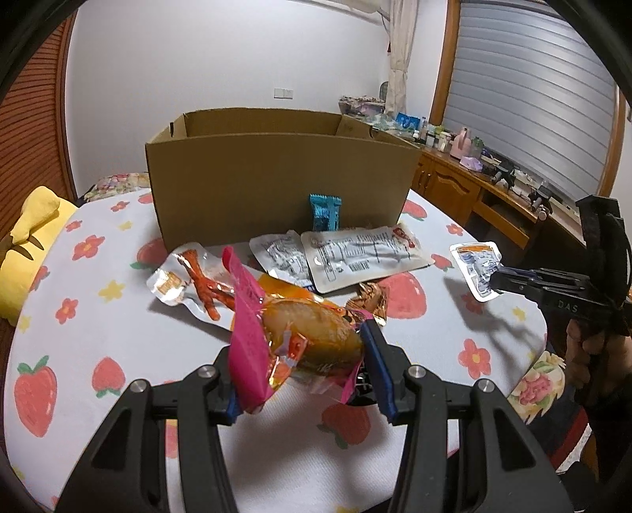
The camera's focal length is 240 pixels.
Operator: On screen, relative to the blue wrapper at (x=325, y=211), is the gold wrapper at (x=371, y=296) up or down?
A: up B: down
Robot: B: down
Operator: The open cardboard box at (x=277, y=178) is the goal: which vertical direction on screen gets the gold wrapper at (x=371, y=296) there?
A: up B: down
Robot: A: up
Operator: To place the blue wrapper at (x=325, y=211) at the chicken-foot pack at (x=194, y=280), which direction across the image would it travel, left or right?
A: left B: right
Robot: A: left
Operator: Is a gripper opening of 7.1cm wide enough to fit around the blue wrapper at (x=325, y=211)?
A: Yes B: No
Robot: A: Yes
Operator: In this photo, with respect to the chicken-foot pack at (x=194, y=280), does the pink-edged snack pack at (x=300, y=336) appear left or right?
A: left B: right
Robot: B: right
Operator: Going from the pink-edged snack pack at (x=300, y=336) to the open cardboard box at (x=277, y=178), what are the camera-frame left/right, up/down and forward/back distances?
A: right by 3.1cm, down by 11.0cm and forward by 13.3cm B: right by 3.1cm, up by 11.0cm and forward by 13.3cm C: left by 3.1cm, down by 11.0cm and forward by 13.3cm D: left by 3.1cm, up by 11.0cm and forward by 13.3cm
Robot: D: left by 3.1cm, up by 11.0cm and forward by 13.3cm
